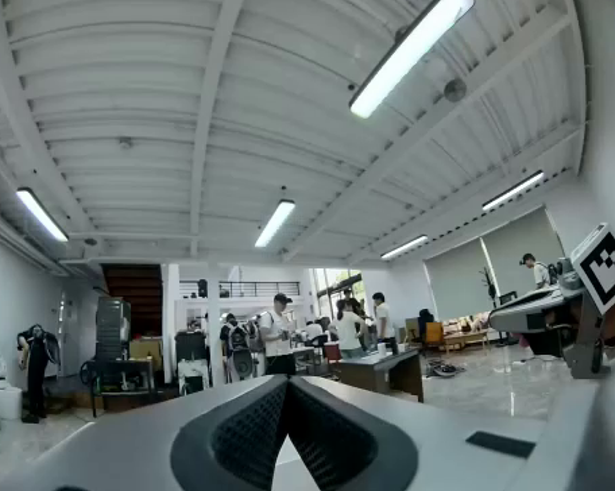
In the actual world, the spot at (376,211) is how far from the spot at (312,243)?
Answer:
4.8 ft
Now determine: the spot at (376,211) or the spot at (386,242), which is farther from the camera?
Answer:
The spot at (386,242)
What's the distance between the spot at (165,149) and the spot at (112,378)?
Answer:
11.1 ft
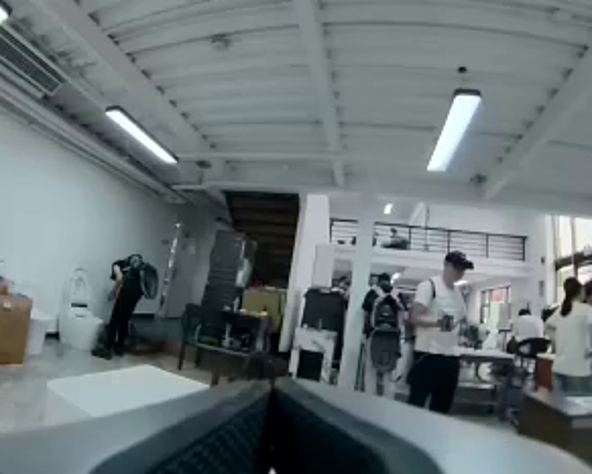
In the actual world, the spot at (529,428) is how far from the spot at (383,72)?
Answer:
8.0 ft
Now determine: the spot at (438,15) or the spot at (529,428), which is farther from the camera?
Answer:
The spot at (438,15)
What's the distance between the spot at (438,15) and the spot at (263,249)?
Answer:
14.1 ft
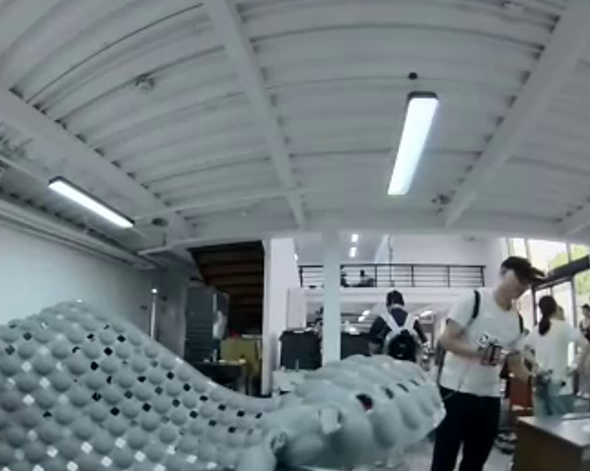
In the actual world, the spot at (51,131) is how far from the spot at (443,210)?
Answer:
13.4 ft
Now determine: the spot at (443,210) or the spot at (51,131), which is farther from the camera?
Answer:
The spot at (443,210)
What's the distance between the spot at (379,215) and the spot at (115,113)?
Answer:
9.8 ft
